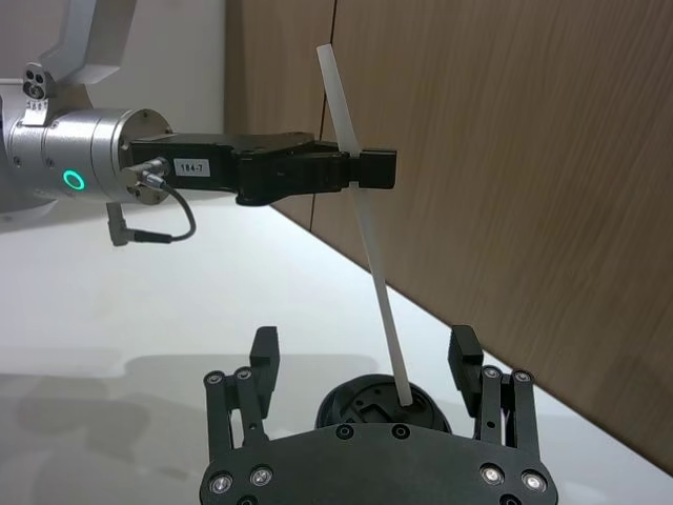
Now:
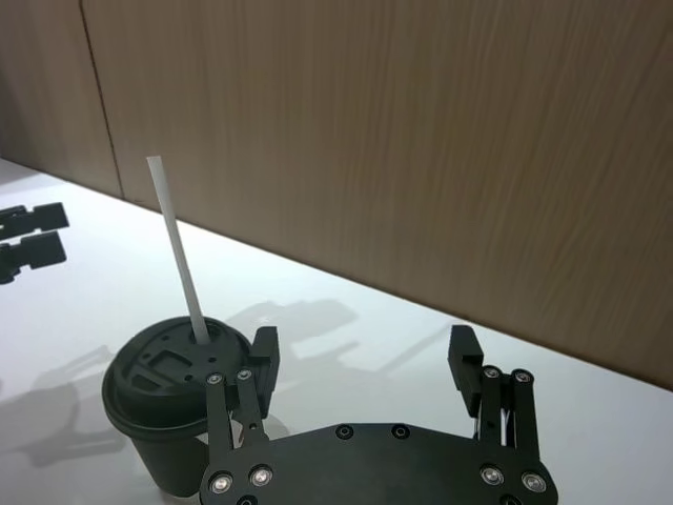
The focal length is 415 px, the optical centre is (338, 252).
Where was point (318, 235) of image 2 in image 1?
[488, 312]
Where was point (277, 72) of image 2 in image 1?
[491, 150]
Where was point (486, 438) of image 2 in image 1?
on the gripper
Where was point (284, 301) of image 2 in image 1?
[442, 371]
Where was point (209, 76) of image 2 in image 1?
[420, 142]
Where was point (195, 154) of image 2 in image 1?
[383, 206]
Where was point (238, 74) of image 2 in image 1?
[449, 145]
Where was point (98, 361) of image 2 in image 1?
hidden
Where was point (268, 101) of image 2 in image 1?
[473, 175]
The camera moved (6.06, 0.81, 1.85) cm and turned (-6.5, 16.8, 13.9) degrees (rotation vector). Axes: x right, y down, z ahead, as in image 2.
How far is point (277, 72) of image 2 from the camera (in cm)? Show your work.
Same point in image 1: (491, 150)
Lens distortion: small
Corrected for the turn = (491, 150) rotated by (6.5, -16.8, -13.9) degrees = (334, 86)
Disparity in x = 334 - 277 = 57 px
Pixels from centre = 334 - 338 = -4 px
Depth = (focal length · move right - pixels from centre · move ahead) / disparity = (415 · 6.06 - (-4) · 1.85) / 57 = (2514.9 - (-7.4)) / 57 = 2522.3 / 57 = 44.3 cm
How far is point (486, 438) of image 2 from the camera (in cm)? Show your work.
Same point in image 1: it moves with the camera, so can't triangulate
Depth ≈ 13.0 cm
